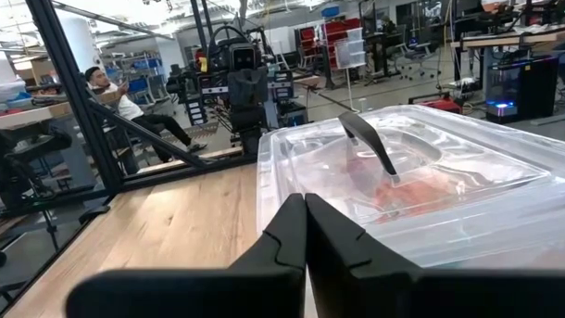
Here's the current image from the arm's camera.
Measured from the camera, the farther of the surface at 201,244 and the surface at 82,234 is the surface at 82,234.
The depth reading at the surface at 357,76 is 515 cm.
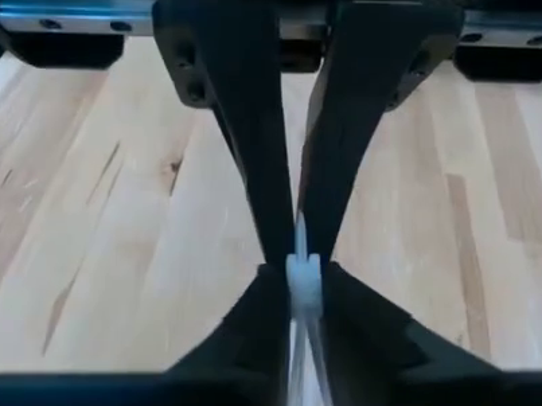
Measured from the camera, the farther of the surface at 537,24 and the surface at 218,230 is the surface at 218,230.
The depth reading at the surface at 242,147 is 11 cm.
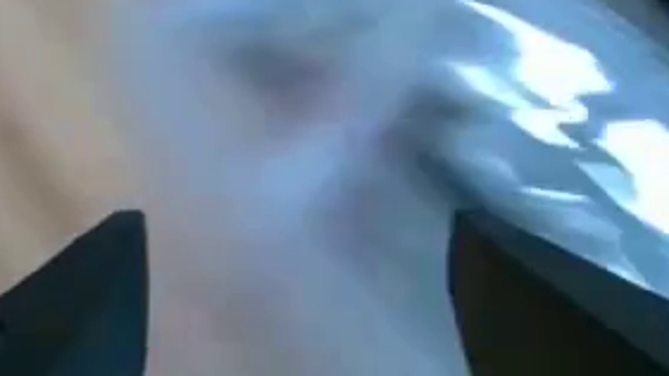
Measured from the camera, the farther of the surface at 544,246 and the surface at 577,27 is the surface at 577,27.
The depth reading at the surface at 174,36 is 24 cm.
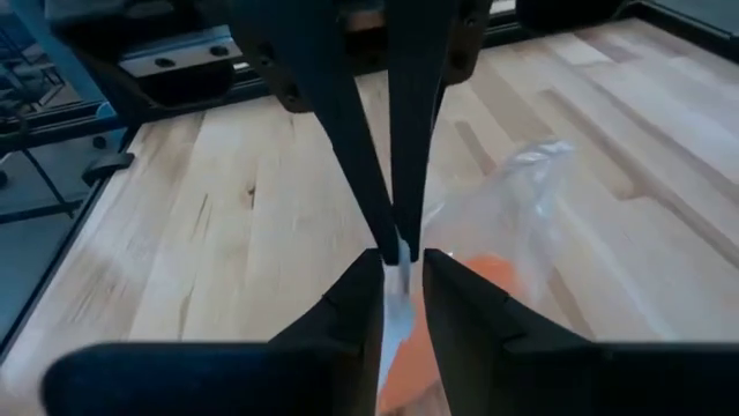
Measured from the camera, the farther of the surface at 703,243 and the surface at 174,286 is the surface at 174,286.
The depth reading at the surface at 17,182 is 194 cm.
